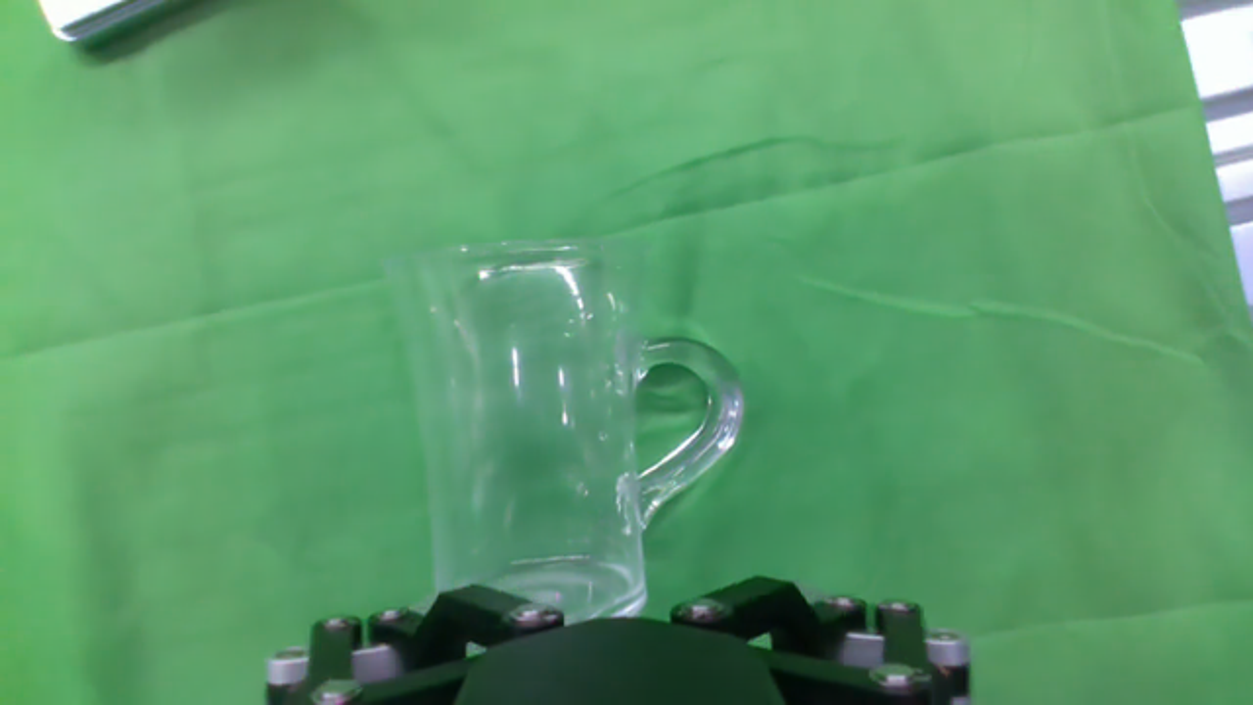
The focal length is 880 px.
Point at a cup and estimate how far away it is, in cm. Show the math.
Pixel: (533, 359)
Endpoints: (426, 448), (743, 399)
Apparent size = √((743 - 426)² + (448 - 399)²) = 321 px
True size ≈ 12.5 cm
Depth = focal length × true size / apparent size = 880 × 12.5 / 321 = 34.3 cm
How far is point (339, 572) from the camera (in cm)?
34.8
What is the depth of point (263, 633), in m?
0.349
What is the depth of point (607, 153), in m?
0.345
